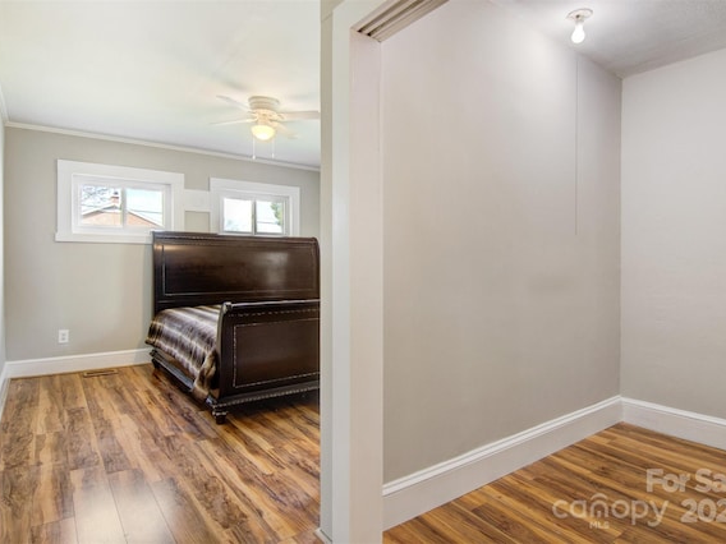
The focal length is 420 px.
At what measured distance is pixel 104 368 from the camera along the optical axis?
4.37 m

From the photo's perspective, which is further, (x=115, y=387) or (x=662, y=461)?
(x=115, y=387)

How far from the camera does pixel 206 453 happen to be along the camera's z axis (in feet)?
7.95

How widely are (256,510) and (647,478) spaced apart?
194 centimetres

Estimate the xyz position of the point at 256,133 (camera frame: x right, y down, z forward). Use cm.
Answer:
(-88, -114, 347)

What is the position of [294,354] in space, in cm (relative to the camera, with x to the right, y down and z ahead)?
(-51, 62, 316)

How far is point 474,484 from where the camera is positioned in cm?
199

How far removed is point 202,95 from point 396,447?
2.99 metres

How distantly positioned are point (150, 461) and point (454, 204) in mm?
2129

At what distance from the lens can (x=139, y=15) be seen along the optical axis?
2.24 meters

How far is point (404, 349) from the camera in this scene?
1.77 m

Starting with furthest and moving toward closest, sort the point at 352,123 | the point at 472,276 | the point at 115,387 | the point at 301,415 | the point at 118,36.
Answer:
the point at 115,387 → the point at 301,415 → the point at 118,36 → the point at 472,276 → the point at 352,123

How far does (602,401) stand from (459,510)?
149 centimetres

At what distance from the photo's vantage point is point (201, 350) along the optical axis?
308 centimetres

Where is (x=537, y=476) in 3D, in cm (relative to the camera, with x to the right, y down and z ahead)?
(89, 104, 212)

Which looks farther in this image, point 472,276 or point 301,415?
point 301,415

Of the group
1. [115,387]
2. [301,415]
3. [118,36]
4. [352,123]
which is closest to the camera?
[352,123]

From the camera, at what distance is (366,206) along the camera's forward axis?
1486 mm

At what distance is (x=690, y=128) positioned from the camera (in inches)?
102

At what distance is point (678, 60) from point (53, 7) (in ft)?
11.8

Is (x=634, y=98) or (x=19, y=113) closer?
(x=634, y=98)

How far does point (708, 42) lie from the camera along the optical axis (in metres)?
2.38

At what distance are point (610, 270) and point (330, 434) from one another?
226 centimetres
